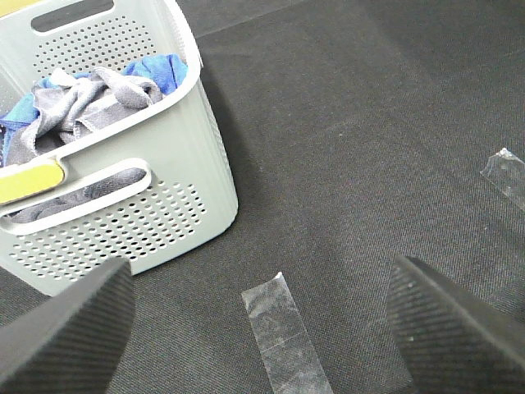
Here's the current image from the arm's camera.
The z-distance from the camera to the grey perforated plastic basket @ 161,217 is 37.5 cm.
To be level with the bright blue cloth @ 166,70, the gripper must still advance 43.2 cm.
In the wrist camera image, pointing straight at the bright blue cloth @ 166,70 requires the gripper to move up.
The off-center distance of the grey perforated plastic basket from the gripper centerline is 8.9 cm to the left.
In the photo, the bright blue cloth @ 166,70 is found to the left of the gripper.
